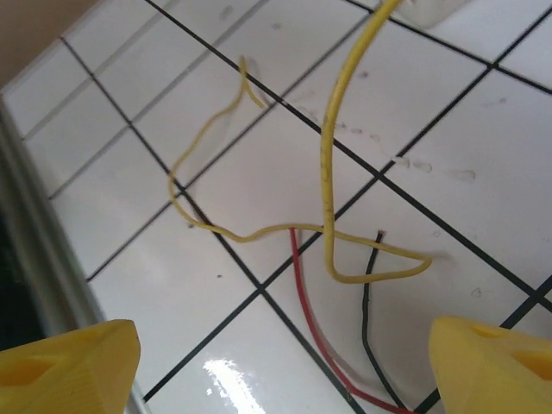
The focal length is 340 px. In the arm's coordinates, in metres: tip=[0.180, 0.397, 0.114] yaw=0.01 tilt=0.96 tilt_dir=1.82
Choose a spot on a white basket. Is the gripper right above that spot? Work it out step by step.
White basket: pixel (424, 13)
Spot straight below the gripper: (344, 355)
Gap right in the image: about 0.079 m
Gap up in the image: about 0.206 m
Image right, in the arm's axes = (cos(yaw), sin(yaw)) = (cos(0.01), sin(0.01)) = (1.000, 0.010)
Image up, in the arm's axes = (-sin(yaw), cos(yaw)) = (-0.010, 1.000)
Move = gap right * image right + gap up * image up = 0.079 * (1.000, 0.010) + 0.206 * (-0.010, 1.000) = (0.077, 0.207) m
Goal = tip + move = (0.180, 0.397) + (0.077, 0.207) = (0.257, 0.604) m
Length of the move = sqrt(0.077^2 + 0.207^2) = 0.221 m
Lined up (within 0.02 m)? 0.221 >= 0.02, so no
